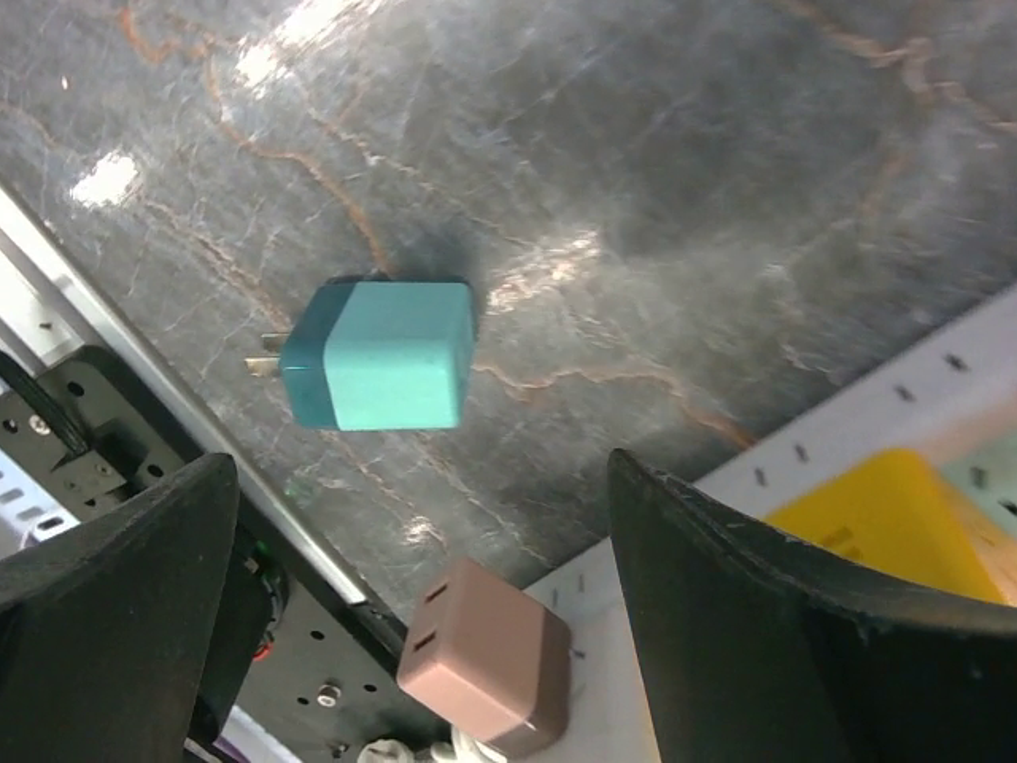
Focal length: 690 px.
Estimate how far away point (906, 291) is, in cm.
17.3
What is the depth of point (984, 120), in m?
0.15
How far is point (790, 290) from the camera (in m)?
0.18
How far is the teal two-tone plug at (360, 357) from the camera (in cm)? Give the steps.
True size ≈ 3.9 cm
Edges: (360, 282), (360, 429)
Size in pixels = 429 - 282 = 147 px
Depth = focal length * true size / size in pixels = 690 * 3.9 / 147 = 18.3 cm
